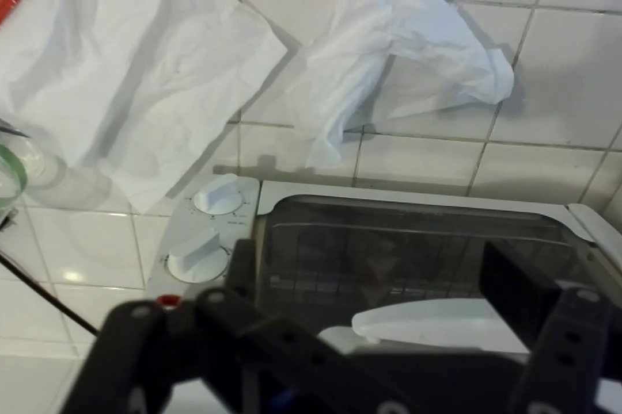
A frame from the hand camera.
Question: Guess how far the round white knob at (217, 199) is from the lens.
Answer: 36.7 centimeters

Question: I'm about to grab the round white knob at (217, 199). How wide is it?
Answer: 4.0 centimeters

